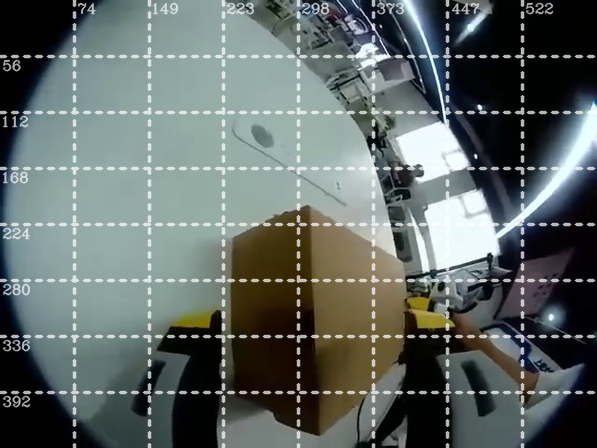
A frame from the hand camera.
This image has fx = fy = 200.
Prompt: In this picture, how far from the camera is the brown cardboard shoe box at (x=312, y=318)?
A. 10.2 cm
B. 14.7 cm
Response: A. 10.2 cm

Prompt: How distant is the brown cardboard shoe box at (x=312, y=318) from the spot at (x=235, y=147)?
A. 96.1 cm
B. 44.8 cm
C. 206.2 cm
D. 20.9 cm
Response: D. 20.9 cm

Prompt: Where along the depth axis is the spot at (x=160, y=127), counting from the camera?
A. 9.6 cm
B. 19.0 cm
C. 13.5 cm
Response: C. 13.5 cm

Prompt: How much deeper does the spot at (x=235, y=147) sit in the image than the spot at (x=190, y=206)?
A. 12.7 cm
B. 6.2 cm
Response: B. 6.2 cm

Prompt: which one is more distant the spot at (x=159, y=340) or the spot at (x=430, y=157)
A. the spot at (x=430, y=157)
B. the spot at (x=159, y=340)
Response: A. the spot at (x=430, y=157)

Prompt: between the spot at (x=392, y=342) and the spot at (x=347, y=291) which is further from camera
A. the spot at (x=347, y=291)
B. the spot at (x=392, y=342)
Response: B. the spot at (x=392, y=342)

